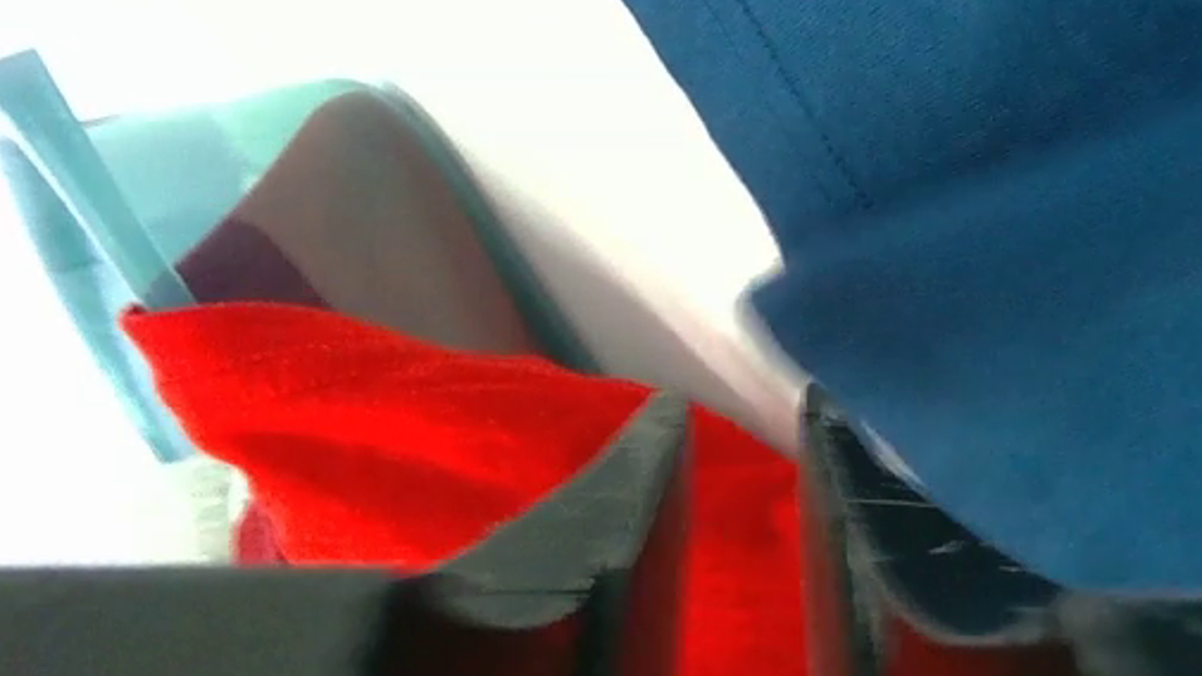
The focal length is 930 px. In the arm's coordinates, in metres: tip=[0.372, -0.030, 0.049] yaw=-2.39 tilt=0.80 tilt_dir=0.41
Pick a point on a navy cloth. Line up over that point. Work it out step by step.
Navy cloth: pixel (1074, 29)
Spot straight below the gripper: (841, 342)
Offset right in the picture ≈ 0.032 m
Offset up in the picture ≈ 0.065 m
Picture right, in the arm's axes = (cos(yaw), sin(yaw)) = (cos(-2.39), sin(-2.39)) = (-0.731, -0.683)
Picture up, in the arm's axes = (-sin(yaw), cos(yaw)) = (0.683, -0.731)
Move = offset right × picture right + offset up × picture up = 0.032 × (-0.731, -0.683) + 0.065 × (0.683, -0.731) = (0.021, -0.069) m
Target = tip + move = (0.372, -0.030) + (0.021, -0.069) = (0.393, -0.099) m
Distance to move = √(0.021² + (-0.069)²) = 0.072 m
Lined up before moving (within 0.02 m)? 0.072 ≥ 0.02, so no
